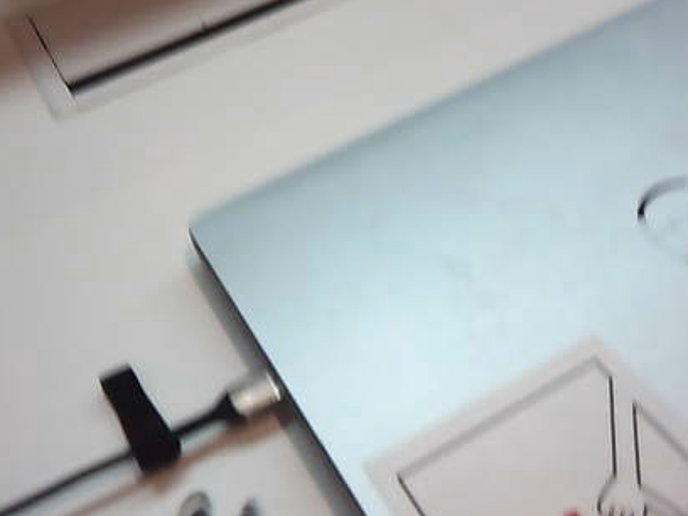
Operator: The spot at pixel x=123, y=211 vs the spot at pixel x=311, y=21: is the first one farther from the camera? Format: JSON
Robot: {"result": false}
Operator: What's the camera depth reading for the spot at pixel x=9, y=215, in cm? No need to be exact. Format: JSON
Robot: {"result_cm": 35}
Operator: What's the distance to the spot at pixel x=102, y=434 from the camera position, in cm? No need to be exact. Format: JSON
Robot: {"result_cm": 28}
